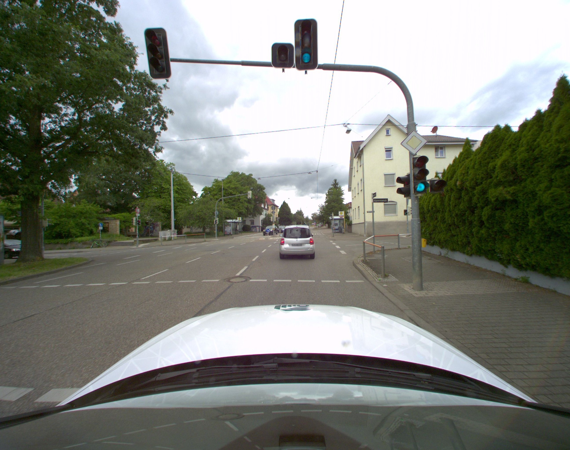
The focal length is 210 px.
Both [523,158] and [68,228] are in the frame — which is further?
[68,228]

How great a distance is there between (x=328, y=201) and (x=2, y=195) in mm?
65130

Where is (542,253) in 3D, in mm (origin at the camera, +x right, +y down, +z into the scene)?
(4864, 571, 4094)

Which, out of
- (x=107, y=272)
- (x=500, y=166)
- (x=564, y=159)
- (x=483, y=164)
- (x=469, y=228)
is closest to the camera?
(x=564, y=159)

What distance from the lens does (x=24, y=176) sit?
9211mm

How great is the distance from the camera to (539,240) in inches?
160

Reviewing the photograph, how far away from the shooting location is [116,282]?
21.5ft

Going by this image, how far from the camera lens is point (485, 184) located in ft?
17.5

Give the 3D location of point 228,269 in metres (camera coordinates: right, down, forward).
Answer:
(-2.18, 1.65, 7.71)

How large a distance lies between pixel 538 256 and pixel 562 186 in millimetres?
1398

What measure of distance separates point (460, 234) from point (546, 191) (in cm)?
360

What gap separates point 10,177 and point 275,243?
49.6ft

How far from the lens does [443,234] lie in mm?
7951

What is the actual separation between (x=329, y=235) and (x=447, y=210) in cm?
2324

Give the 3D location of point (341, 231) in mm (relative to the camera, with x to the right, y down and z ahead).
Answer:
(8460, 1185, 34477)

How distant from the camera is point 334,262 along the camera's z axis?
906 centimetres

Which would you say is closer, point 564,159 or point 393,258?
point 564,159

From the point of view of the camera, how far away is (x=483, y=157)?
18.1ft

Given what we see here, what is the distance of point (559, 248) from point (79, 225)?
3750cm

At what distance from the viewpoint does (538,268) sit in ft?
14.1

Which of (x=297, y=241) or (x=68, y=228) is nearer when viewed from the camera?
(x=297, y=241)

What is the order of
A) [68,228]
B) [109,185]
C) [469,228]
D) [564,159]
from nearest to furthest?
[564,159] < [469,228] < [68,228] < [109,185]

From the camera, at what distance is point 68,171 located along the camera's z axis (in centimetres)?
1199
